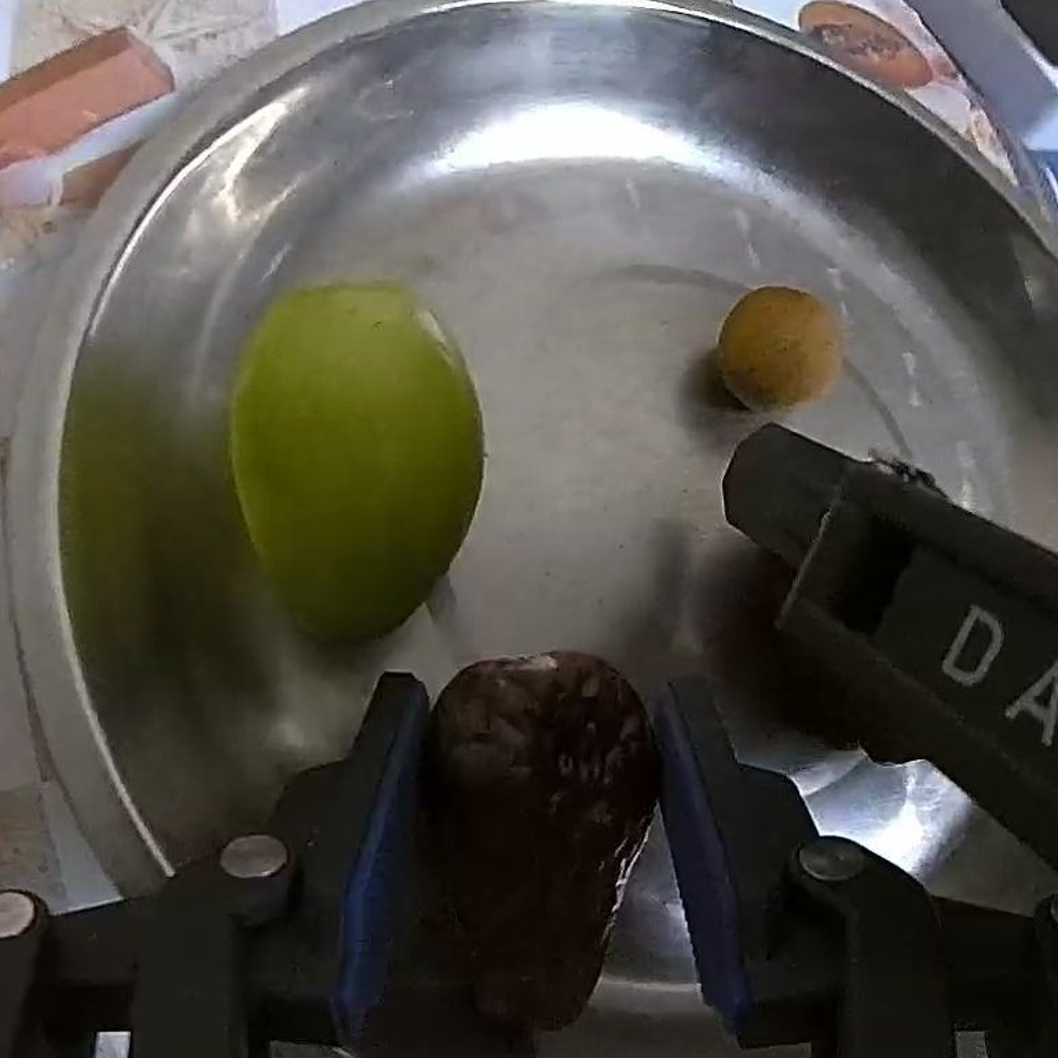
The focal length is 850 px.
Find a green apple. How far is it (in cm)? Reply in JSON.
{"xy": [351, 429], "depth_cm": 10.9}
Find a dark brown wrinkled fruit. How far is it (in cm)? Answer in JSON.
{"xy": [542, 778], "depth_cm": 10.3}
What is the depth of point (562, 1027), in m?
0.103
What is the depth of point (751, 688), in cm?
14.8
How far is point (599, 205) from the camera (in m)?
0.180
